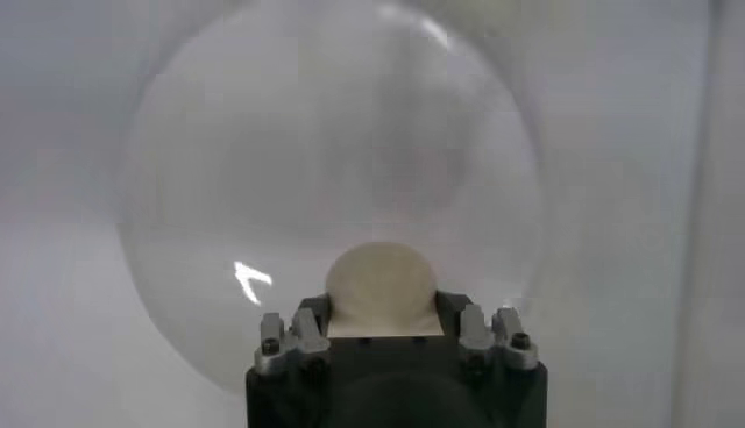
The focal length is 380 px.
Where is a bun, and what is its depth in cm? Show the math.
Pixel: (381, 289)
Edges: (326, 291), (435, 287)
Size in the image = sqrt((435 - 326)^2 + (291 - 287)^2) = 109 px
Physical size: about 6.3 cm
Depth = focal length * physical size / size in the image = 380 * 6.3 / 109 = 22.0 cm
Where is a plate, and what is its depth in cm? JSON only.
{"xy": [234, 175], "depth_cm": 29.7}
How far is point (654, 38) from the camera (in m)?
0.324
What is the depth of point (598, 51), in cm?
32.1
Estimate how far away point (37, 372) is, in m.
0.295
